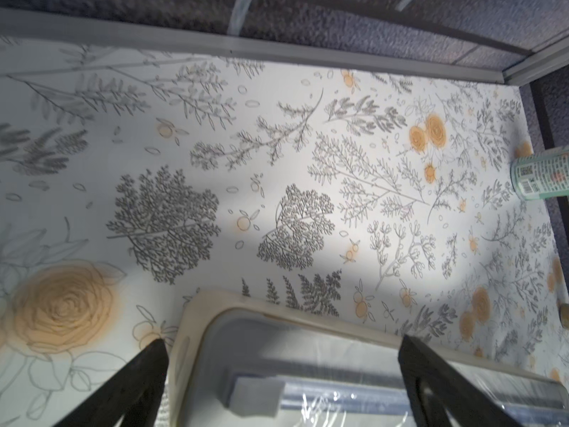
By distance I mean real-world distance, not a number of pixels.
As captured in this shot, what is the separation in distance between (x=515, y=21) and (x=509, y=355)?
394 millimetres

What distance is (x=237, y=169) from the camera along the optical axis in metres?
0.164

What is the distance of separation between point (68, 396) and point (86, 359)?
0.015 metres

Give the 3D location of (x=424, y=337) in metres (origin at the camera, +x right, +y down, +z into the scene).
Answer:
(0.135, 0.111, 0.233)

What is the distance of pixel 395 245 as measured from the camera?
0.752 ft

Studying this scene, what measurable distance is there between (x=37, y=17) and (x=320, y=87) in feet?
0.606

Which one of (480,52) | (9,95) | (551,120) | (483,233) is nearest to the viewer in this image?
(9,95)

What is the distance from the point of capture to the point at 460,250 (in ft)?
0.917

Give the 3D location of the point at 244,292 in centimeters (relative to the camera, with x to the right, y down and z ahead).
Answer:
(-2.6, 4.8, 15.7)

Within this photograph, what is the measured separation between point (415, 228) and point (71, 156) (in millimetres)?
276

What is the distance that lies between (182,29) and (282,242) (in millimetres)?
167

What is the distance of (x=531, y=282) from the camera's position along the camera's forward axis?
1.174 feet

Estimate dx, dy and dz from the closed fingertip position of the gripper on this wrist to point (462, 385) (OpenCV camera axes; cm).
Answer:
(5.1, -0.4, -2.7)

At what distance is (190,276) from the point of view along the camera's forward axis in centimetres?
14.2

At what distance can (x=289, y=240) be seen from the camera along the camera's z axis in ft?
0.580

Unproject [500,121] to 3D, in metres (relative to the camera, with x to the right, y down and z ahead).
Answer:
(0.333, -0.134, 0.372)

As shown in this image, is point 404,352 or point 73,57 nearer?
point 404,352

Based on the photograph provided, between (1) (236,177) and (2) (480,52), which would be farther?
(2) (480,52)

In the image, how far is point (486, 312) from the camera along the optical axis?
29.1 centimetres

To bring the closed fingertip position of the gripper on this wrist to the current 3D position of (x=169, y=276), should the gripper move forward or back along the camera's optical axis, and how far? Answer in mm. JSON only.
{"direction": "forward", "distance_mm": 42}

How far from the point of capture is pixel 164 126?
0.145 meters

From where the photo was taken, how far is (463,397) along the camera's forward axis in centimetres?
6.5

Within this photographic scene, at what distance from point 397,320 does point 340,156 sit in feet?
0.485

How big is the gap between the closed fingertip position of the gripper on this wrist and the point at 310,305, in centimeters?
8.7

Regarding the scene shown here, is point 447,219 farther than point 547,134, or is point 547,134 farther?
point 547,134

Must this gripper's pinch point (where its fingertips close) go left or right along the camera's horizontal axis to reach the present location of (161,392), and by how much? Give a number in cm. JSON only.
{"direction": "left", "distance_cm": 4.8}

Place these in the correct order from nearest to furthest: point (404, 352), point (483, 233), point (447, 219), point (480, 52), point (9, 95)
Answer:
point (404, 352), point (9, 95), point (447, 219), point (483, 233), point (480, 52)
